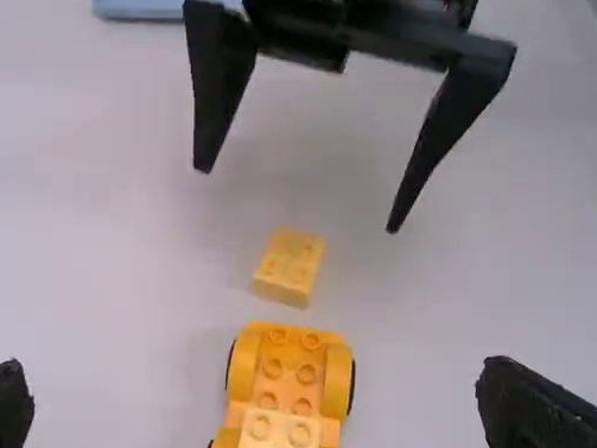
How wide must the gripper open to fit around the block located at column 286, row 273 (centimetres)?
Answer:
3.1
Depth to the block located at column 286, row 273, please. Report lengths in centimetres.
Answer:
25.6
